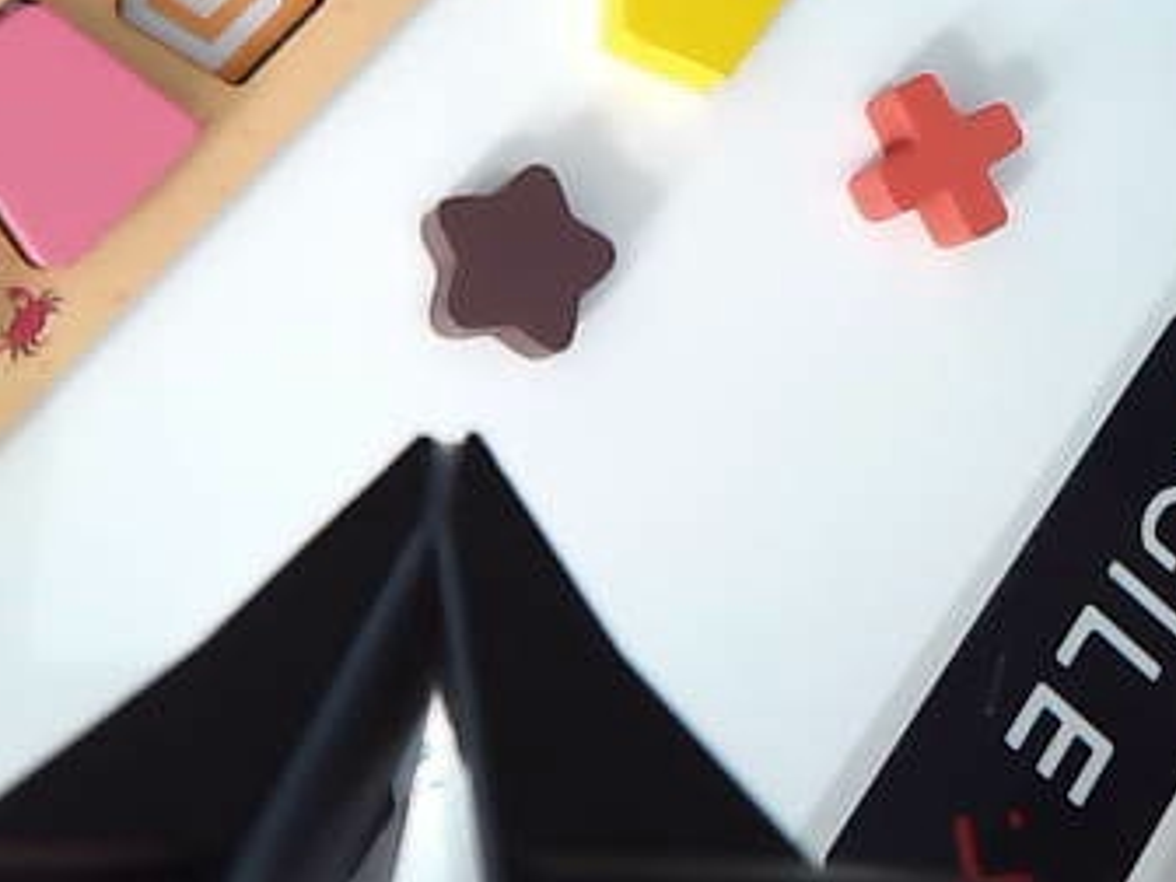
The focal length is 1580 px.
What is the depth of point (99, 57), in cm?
24.3
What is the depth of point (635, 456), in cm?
28.6
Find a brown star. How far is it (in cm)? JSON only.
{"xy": [519, 260], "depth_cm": 27.4}
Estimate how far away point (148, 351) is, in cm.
25.9
